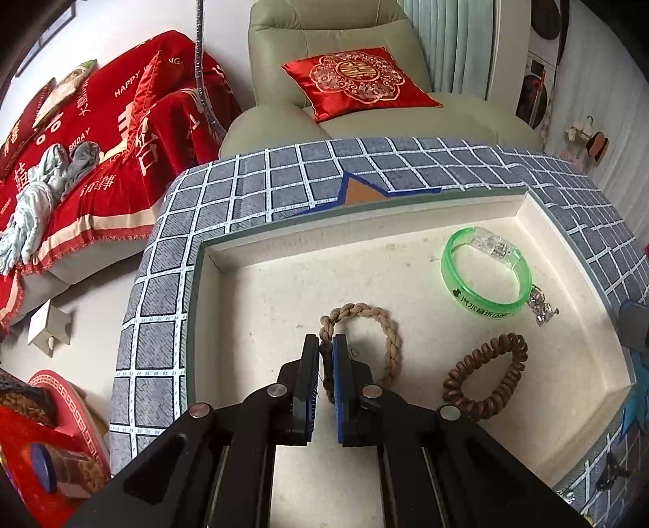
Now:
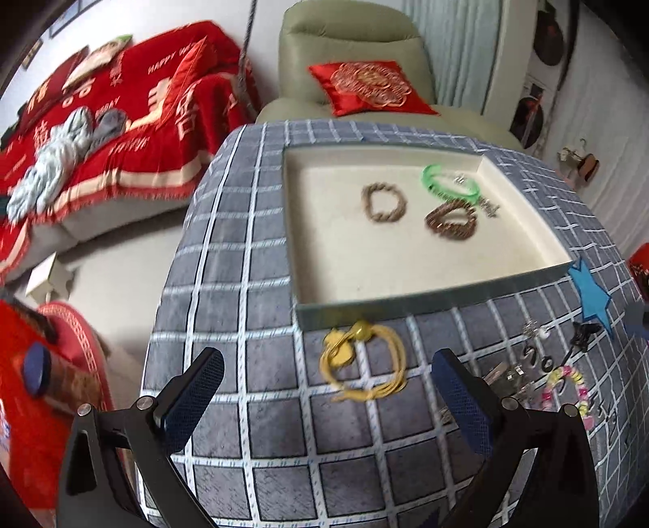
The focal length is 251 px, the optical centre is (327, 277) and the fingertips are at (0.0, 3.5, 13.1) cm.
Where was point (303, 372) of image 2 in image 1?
out of view
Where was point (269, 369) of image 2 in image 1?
out of view
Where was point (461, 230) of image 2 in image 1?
[502, 389]
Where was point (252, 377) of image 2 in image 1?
out of view
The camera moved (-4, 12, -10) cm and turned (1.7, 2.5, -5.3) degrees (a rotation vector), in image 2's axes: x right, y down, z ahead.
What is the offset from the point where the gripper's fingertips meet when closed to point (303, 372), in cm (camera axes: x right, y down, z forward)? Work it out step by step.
Match in image 1: out of view, so can't triangulate
Depth ≈ 14.7 cm
Right of the camera ≈ -1.5 cm
Down from the camera ≈ 5.8 cm
Offset = (right, down, depth) - fingertips = (-1.5, 5.8, 14.7) - (0.0, 3.5, 13.1) = (-1.5, 2.3, 1.6) cm
Is that point where the fingertips would close? no
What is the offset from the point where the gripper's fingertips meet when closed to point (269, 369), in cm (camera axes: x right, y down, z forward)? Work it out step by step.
Match in image 1: out of view, so can't triangulate
Depth ≈ 14.8 cm
Right of the camera ≈ -3.7 cm
Down from the camera ≈ 5.8 cm
Offset = (right, down, depth) - fingertips = (-3.7, 5.8, 14.8) - (0.0, 3.5, 13.1) = (-3.7, 2.3, 1.7) cm
Is that point where the fingertips would close? no
